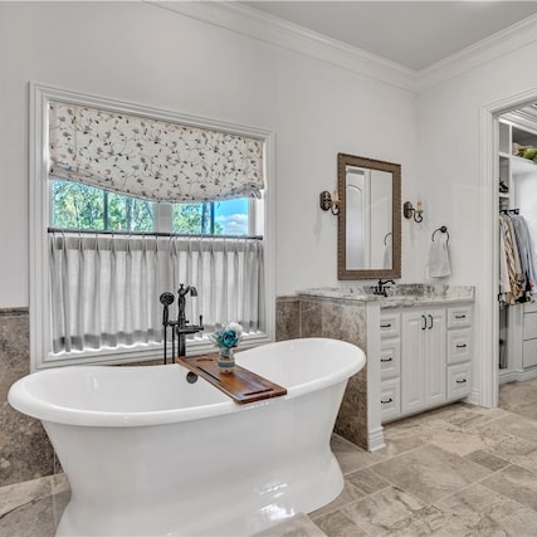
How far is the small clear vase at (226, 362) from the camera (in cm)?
211.9
